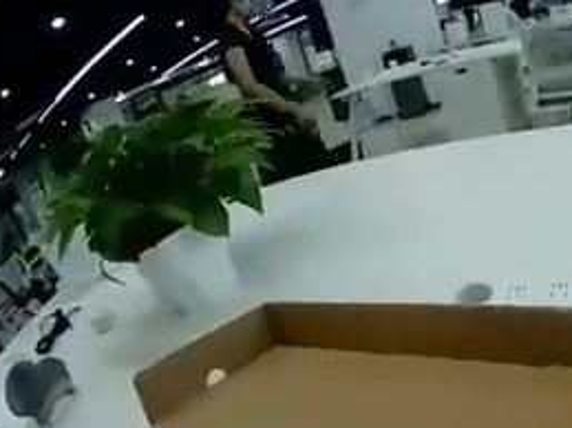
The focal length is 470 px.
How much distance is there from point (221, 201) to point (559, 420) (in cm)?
56.5

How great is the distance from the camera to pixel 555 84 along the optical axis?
97.09 inches

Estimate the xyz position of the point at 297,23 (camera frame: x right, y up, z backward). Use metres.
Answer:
(-0.044, 2.470, -5.752)

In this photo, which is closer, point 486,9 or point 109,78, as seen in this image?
point 486,9

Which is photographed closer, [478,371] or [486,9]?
[478,371]

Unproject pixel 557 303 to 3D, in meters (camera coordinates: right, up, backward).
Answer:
(0.236, -0.074, -0.352)

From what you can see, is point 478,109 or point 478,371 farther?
point 478,109

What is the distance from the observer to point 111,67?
549.5 cm

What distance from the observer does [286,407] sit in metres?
0.295

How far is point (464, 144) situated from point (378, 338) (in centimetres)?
70.0

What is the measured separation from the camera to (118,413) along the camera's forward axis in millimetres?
555

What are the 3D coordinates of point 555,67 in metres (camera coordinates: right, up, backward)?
(1.525, 0.988, -2.424)

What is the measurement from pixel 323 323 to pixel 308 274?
26.7 centimetres

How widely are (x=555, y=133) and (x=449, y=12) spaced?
5.010 metres

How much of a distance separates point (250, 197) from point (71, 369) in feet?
1.562

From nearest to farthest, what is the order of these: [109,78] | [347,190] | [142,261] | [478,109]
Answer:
[142,261], [347,190], [478,109], [109,78]

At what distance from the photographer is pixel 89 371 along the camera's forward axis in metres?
0.734

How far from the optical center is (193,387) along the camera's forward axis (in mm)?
351

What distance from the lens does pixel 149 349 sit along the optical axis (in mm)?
680

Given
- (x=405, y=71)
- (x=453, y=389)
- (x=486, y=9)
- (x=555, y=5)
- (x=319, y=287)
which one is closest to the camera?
(x=453, y=389)

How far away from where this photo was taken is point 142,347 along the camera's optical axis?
701mm

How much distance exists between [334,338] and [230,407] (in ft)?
0.342

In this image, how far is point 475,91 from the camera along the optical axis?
9.109 feet
